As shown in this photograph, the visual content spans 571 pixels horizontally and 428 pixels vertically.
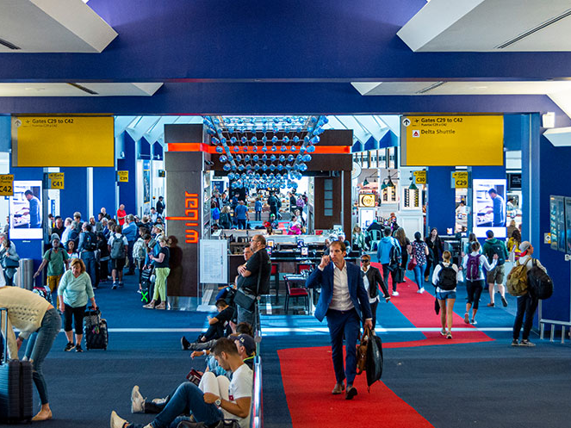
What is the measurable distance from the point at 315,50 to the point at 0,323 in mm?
4451

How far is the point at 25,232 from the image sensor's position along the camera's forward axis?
65.8 feet

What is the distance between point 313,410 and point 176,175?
10.3 meters

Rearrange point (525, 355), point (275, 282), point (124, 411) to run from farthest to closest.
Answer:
point (275, 282)
point (525, 355)
point (124, 411)

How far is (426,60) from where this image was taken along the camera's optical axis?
922cm

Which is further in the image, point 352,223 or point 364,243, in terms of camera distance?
point 352,223

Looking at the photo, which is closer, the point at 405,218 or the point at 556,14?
the point at 556,14

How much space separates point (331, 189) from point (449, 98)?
15.0m

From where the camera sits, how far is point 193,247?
1693 cm

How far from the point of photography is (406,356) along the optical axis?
10745mm

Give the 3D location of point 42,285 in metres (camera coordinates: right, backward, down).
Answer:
(-5.12, -17.28, 1.51)

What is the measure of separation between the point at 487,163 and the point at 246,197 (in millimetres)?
29217

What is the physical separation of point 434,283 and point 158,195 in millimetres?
26658

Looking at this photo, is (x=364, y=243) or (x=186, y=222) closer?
(x=186, y=222)

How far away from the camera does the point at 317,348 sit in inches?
454

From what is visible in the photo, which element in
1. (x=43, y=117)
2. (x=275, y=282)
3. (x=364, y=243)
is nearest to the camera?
(x=43, y=117)

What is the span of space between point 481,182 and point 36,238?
11.6m

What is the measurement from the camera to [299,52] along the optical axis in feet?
29.7

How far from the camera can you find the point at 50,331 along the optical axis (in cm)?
684

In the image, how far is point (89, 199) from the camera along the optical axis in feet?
87.2

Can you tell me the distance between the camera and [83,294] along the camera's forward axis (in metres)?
11.2

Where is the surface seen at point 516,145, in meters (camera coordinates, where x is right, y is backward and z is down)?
(5.91, -21.36, -1.76)

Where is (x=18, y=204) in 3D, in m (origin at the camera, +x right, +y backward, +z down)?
(-6.66, -20.45, -0.24)
